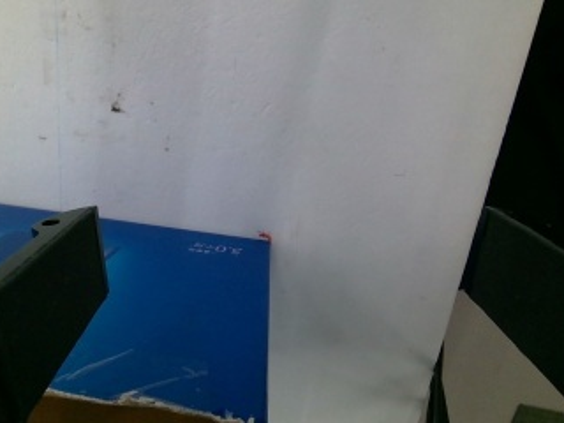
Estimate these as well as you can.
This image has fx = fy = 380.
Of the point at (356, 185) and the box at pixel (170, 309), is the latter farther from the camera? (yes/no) no
